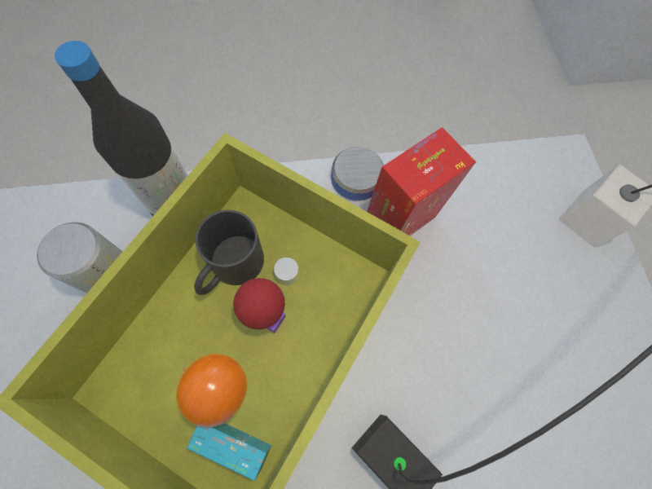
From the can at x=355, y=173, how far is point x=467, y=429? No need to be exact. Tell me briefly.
It's about 0.40 m.
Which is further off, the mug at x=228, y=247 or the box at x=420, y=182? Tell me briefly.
The mug is the more distant one.
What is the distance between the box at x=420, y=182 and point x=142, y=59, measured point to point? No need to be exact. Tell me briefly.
Close to 1.73 m.
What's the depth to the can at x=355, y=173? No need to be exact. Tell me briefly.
About 0.63 m from the camera.
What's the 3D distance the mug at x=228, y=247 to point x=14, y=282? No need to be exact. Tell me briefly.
The distance is about 0.31 m.
